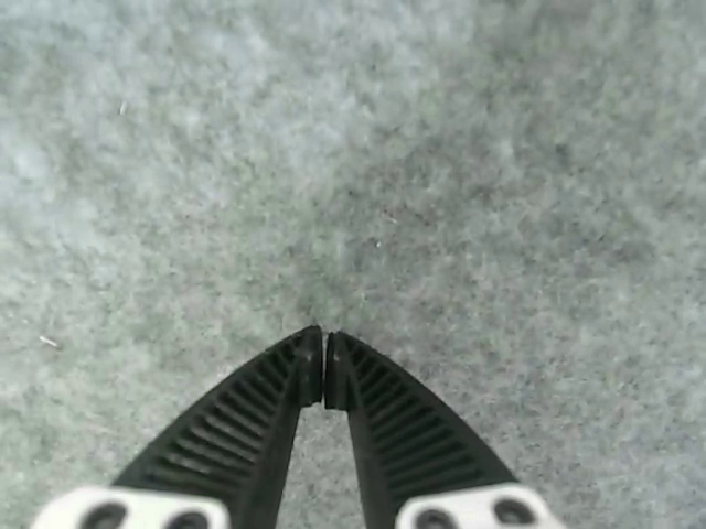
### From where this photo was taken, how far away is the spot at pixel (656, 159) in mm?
It's 118 mm away.

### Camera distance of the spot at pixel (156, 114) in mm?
It's 112 mm away.

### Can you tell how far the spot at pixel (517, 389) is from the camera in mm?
Close to 133 mm.

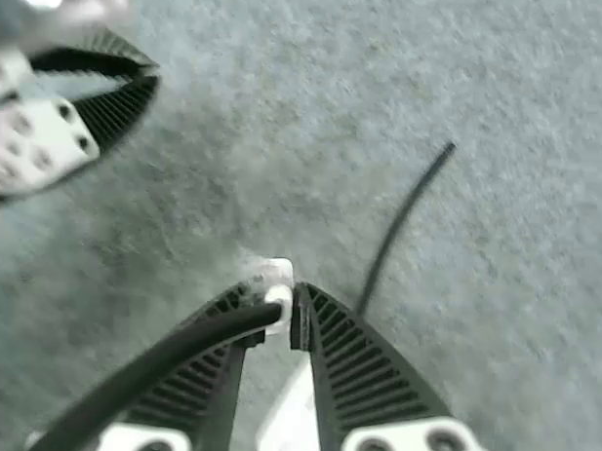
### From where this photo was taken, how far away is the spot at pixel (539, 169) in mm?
It's 258 mm away.

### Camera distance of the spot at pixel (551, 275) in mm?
It's 248 mm away.

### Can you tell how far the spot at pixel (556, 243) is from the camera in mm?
Close to 252 mm.

